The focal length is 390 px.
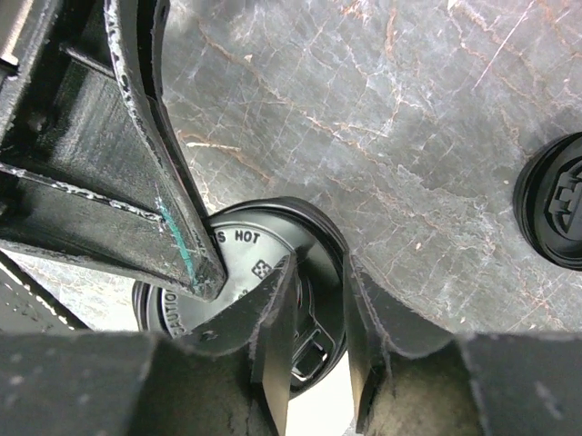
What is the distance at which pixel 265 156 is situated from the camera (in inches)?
10.21

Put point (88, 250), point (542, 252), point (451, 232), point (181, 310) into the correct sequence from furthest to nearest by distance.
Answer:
point (451, 232)
point (542, 252)
point (181, 310)
point (88, 250)

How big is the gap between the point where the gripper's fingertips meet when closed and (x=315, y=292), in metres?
0.018

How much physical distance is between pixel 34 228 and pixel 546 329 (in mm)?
336

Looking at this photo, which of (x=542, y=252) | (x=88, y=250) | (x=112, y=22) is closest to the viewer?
(x=112, y=22)

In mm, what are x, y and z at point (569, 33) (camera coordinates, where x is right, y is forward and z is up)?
(176, 232, 117)

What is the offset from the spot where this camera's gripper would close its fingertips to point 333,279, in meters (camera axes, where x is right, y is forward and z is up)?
(0.006, 0.009, -0.008)

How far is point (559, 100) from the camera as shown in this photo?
0.243 meters

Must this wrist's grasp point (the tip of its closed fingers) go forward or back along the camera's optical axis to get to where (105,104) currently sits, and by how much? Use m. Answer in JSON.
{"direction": "back", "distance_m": 0.019}

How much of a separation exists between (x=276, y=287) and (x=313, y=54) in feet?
0.588

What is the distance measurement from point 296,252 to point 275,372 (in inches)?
3.11

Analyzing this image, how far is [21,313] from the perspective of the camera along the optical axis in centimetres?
29.6

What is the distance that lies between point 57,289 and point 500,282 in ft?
1.052

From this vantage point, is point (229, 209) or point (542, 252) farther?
point (542, 252)

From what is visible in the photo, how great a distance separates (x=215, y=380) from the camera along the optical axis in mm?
48

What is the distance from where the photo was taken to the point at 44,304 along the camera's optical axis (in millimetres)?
294

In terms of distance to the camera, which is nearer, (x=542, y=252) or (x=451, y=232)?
(x=542, y=252)

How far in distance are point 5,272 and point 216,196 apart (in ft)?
0.516

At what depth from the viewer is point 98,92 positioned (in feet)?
0.422

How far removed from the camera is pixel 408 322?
8.2 centimetres

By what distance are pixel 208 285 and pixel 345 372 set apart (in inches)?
7.68

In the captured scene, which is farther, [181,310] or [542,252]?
[542,252]

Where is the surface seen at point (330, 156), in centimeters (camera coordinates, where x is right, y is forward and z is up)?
(2.7, 25.8, 4.0)

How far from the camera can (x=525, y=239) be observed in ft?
0.826

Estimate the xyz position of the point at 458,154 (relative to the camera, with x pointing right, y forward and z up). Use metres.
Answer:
(0.113, 0.255, 0.042)

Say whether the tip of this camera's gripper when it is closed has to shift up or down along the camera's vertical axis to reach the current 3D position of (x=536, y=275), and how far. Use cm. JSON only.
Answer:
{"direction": "down", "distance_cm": 2.6}

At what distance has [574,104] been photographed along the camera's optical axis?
24.4 centimetres
